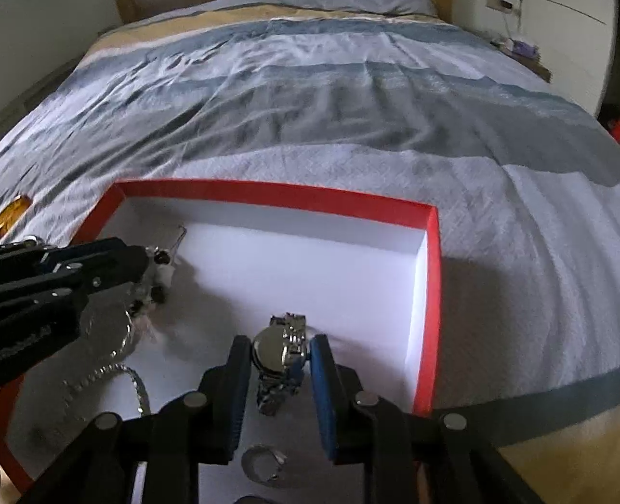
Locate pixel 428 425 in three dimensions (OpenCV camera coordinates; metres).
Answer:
(0.035, 0.048, 0.068)

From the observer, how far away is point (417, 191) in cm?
18.5

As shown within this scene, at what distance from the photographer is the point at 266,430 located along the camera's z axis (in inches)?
4.40

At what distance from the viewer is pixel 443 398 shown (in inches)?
4.42

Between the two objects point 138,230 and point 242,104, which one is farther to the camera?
point 242,104

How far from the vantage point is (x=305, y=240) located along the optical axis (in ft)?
0.560

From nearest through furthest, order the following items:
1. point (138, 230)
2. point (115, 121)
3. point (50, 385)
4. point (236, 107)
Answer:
point (50, 385) → point (138, 230) → point (236, 107) → point (115, 121)

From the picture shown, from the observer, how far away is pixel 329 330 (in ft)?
0.454

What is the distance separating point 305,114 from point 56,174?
0.319m

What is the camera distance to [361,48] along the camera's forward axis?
1.474 ft

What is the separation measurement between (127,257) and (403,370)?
0.491 feet

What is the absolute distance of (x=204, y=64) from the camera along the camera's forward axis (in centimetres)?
47.0

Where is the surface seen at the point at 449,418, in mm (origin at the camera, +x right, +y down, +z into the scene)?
(41, 46, 68)

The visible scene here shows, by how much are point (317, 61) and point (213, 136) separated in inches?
10.07

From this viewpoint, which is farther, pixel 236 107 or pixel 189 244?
pixel 236 107

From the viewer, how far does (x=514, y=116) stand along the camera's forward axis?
0.884 feet

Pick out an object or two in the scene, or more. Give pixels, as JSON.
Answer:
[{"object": "silver chain necklace", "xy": [131, 376]}, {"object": "link band", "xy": [281, 356]}]

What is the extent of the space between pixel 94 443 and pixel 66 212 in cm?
26.6
